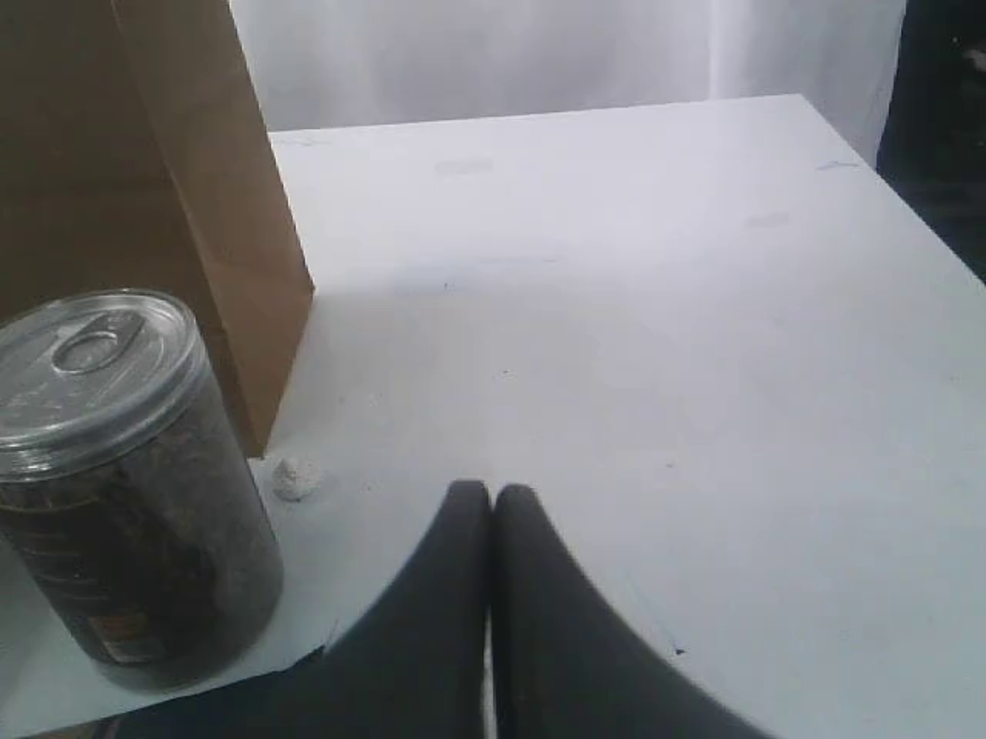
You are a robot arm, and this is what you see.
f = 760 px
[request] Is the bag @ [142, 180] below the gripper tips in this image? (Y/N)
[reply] N.
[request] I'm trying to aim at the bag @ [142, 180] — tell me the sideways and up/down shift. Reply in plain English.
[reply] Go 127 millimetres left and 27 millimetres up.
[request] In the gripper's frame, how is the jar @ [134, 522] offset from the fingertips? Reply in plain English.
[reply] Move the gripper 104 millimetres left, 59 millimetres down and 93 millimetres forward.
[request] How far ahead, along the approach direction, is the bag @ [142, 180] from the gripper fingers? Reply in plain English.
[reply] Roughly 186 millimetres.
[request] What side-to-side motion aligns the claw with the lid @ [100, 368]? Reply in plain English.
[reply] 117 millimetres left, roughly.
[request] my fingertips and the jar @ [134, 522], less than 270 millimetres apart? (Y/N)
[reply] Y.
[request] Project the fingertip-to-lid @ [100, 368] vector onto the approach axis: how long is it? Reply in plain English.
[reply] Approximately 114 millimetres.
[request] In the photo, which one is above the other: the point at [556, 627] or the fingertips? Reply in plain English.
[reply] In the photo, the fingertips are above the point at [556, 627].
